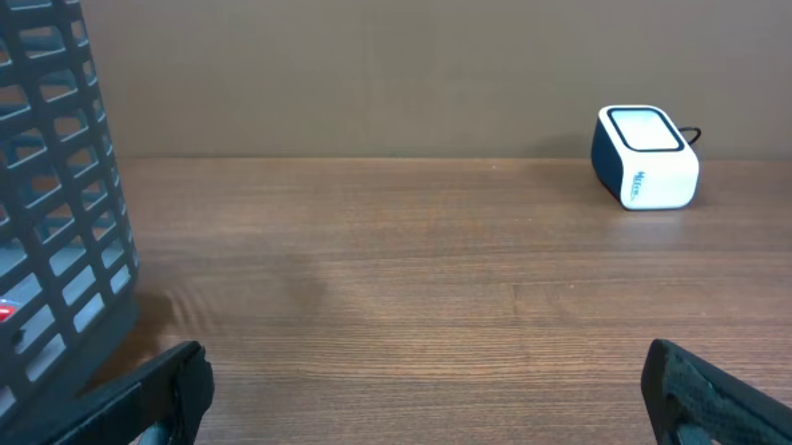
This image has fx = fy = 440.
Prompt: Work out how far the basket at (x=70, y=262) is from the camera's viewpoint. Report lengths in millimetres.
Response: 258

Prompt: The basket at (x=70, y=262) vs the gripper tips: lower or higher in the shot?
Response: higher

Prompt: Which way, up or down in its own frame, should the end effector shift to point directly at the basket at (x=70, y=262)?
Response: down

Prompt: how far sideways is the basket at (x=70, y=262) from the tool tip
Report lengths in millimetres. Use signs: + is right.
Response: -215

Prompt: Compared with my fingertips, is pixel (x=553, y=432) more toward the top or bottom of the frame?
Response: bottom

